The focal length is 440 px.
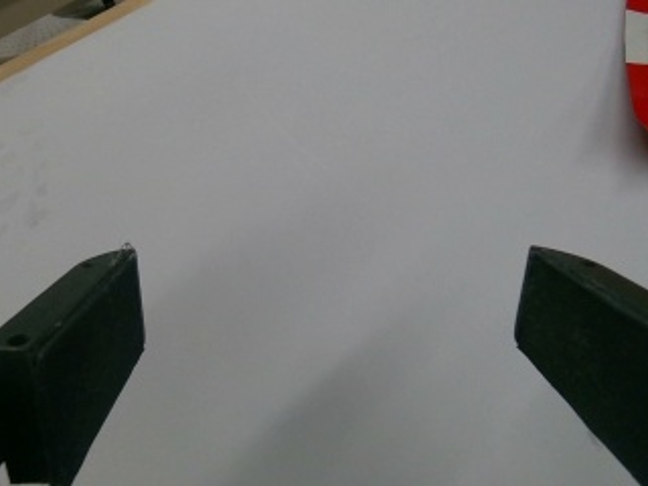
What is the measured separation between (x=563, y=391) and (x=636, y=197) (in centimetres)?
13.0

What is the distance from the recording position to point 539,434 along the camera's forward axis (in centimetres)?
13.8

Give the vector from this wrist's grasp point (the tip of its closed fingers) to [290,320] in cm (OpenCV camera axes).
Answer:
(-1.2, 2.4, 5.6)

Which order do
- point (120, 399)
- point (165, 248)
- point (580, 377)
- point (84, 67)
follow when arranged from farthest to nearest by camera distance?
1. point (84, 67)
2. point (165, 248)
3. point (120, 399)
4. point (580, 377)

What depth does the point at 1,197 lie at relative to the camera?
23.7 centimetres

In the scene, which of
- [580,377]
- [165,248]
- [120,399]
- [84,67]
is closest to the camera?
[580,377]

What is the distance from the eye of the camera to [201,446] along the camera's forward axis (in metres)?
0.14

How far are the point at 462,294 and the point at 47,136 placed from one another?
0.872ft

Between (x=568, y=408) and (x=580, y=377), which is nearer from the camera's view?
(x=580, y=377)

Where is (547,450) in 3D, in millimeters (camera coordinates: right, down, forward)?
(65, 61, 135)

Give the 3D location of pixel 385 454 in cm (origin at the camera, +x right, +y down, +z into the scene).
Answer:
(1.9, 6.6, 13.8)

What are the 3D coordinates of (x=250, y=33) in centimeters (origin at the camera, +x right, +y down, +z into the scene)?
(-5.3, -14.9, 30.6)

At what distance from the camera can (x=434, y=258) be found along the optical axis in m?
0.18

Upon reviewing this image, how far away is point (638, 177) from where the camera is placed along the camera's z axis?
0.622ft

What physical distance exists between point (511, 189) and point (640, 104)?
6.1 cm

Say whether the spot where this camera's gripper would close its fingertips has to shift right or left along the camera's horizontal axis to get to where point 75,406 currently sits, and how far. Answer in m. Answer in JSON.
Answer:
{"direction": "left", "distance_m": 0.039}

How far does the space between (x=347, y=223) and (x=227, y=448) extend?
101 mm

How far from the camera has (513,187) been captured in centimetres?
19.4

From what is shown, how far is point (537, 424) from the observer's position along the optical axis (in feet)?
0.46

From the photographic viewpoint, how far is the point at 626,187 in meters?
0.19

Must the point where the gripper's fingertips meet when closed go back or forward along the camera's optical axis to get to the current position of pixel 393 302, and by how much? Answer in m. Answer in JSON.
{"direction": "forward", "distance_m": 0.056}

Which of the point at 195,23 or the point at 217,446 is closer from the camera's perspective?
the point at 217,446

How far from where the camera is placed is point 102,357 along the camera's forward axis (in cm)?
7.5

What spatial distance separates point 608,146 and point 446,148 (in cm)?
6.6

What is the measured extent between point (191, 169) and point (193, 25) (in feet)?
0.53

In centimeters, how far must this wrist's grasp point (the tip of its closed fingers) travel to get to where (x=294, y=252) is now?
7.7
